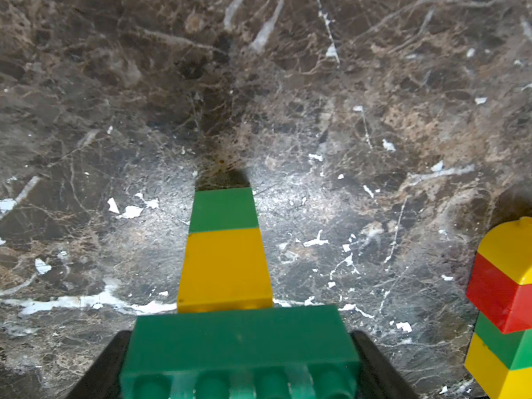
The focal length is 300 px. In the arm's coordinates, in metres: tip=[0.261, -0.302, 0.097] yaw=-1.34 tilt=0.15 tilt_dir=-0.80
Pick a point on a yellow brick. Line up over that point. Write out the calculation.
Yellow brick: pixel (225, 281)
Where the gripper would land: (237, 348)
Error right in the image ≈ -0.002 m
Error up in the image ≈ 0.012 m
Image right, in the arm's axes = (cos(yaw), sin(yaw)) = (cos(-1.34), sin(-1.34)) = (0.229, -0.973)
Image up, in the arm's axes = (-sin(yaw), cos(yaw)) = (0.973, 0.229)
Move = error right × image right + error up × image up = -0.002 × (0.229, -0.973) + 0.012 × (0.973, 0.229) = (0.011, 0.005) m
New position = tip + move = (0.261, -0.302) + (0.011, 0.005) = (0.272, -0.297) m
Length of the move = √(0.011² + 0.005²) = 0.012 m
Lined up to begin with (within 0.02 m)? 0.012 < 0.02, so yes
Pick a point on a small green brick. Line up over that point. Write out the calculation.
Small green brick: pixel (225, 209)
Where the gripper would land: (237, 348)
Error right in the image ≈ 0.001 m
Error up in the image ≈ 0.015 m
Image right, in the arm's axes = (cos(yaw), sin(yaw)) = (cos(-1.34), sin(-1.34)) = (0.229, -0.973)
Image up, in the arm's axes = (-sin(yaw), cos(yaw)) = (0.973, 0.229)
Move = error right × image right + error up × image up = 0.001 × (0.229, -0.973) + 0.015 × (0.973, 0.229) = (0.015, 0.002) m
New position = tip + move = (0.261, -0.302) + (0.015, 0.002) = (0.276, -0.300) m
Length of the move = √(0.015² + 0.002²) = 0.015 m
Lined up to begin with (within 0.02 m)? 0.015 < 0.02, so yes
